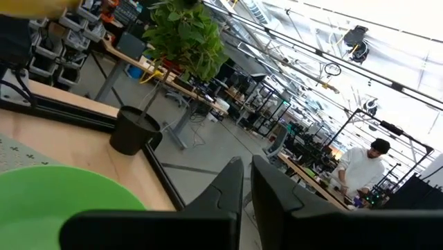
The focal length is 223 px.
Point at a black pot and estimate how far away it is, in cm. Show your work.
Location: (135, 132)
Endpoints: (115, 126), (152, 138)
Span in the image = √((152 − 115)² + (138 − 126)²) = 39 px
Actual span ≈ 9.9 cm
Depth = focal length × actual span / span in the image = 223 × 9.9 / 39 = 56.6 cm
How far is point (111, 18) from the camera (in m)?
1.908
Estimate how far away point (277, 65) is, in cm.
505.0
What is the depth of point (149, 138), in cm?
60.6
